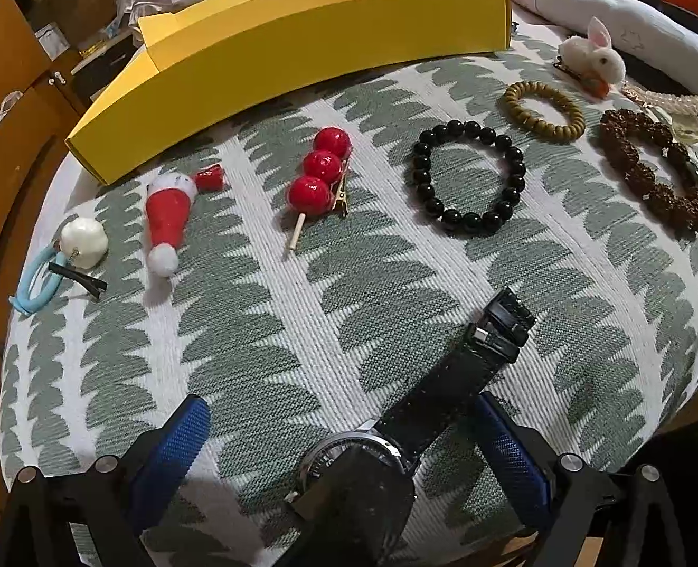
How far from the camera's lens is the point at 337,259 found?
0.148 metres

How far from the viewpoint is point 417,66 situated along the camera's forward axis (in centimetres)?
20.9

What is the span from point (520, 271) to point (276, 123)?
0.606 feet

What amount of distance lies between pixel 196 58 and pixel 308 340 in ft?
0.637

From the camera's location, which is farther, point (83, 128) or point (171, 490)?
point (83, 128)

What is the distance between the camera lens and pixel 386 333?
0.129 meters

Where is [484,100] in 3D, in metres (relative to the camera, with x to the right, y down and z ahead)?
(0.094, -0.127, 0.186)

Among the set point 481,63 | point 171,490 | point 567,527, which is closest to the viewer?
point 567,527

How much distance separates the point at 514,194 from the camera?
0.144m

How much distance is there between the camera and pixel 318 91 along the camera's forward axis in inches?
8.70

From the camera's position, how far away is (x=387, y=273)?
14.1cm

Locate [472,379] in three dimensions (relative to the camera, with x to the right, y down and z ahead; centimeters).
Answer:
(4.4, 3.3, 10.6)

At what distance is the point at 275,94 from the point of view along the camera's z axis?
8.03 inches

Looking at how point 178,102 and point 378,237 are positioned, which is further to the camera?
point 178,102

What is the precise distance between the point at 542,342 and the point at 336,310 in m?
0.088

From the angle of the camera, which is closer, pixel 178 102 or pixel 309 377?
pixel 309 377

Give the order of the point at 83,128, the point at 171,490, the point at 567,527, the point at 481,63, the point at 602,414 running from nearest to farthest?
the point at 567,527 < the point at 171,490 < the point at 602,414 < the point at 83,128 < the point at 481,63

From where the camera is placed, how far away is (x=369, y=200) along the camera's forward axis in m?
0.161

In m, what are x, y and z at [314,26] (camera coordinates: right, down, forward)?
(-0.020, -0.171, 0.166)

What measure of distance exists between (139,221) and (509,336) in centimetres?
22.9

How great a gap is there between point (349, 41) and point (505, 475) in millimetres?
250

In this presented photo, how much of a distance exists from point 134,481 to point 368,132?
0.670 feet

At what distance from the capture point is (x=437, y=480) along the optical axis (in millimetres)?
101
